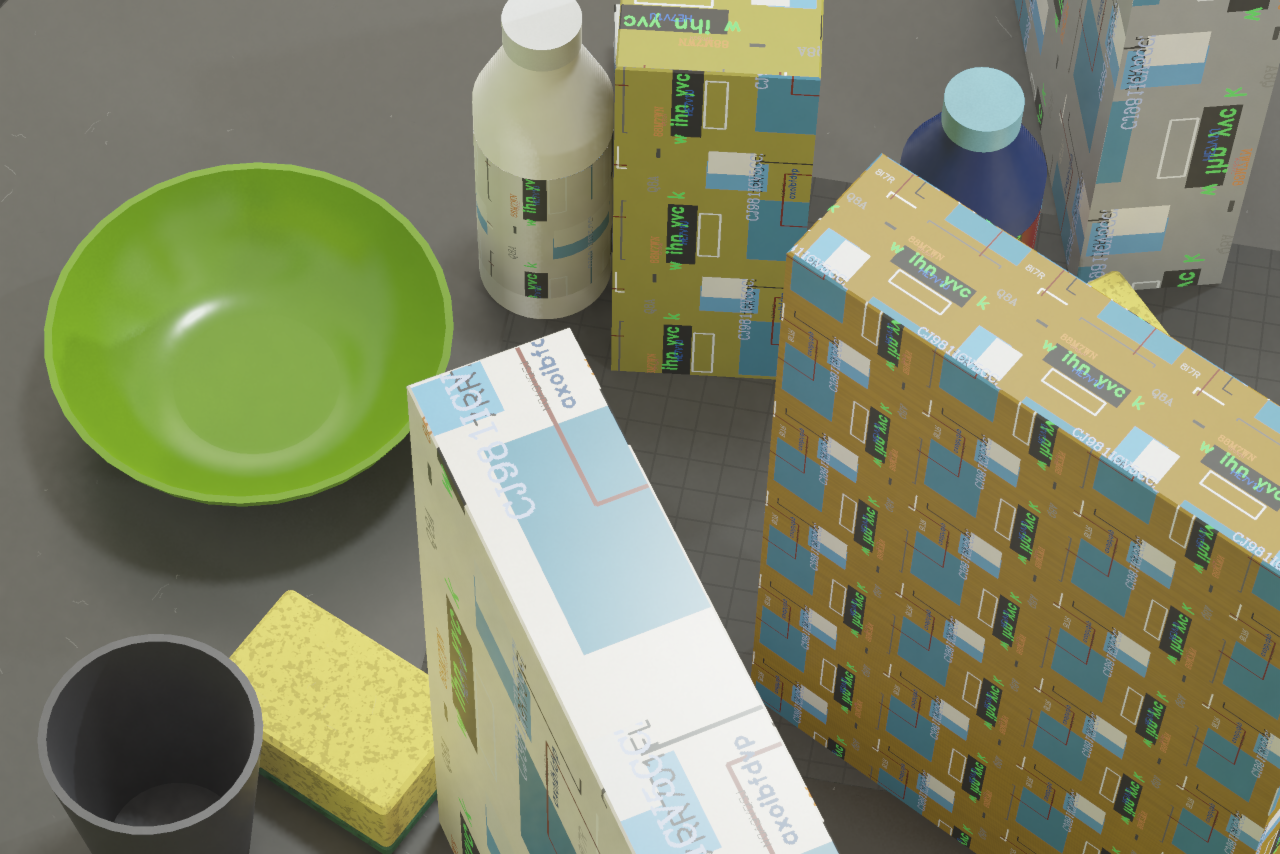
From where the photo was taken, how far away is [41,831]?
4.421 feet

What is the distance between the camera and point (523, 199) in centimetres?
140.1

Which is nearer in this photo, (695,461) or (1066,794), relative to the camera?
(1066,794)

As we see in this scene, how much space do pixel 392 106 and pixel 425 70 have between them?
23 mm

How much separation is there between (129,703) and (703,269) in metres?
0.28

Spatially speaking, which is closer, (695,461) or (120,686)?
(120,686)

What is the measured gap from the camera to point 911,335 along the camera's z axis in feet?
3.66

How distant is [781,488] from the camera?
1.25 m

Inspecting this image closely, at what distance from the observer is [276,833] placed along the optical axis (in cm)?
134.8

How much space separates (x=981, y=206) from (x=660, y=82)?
150 mm

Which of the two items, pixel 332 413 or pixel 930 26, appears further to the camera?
pixel 930 26

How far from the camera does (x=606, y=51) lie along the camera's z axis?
1.54 meters

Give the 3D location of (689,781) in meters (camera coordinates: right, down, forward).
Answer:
(0.014, 0.100, 1.027)

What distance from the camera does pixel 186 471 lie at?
4.654 ft

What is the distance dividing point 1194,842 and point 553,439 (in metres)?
0.29

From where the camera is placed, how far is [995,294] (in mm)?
1123

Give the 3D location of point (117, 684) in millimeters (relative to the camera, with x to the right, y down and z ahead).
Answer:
(-187, 92, 1299)

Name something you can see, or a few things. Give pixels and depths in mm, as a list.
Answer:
- cup [155,748]: 1336 mm
- bottle [543,164]: 1381 mm
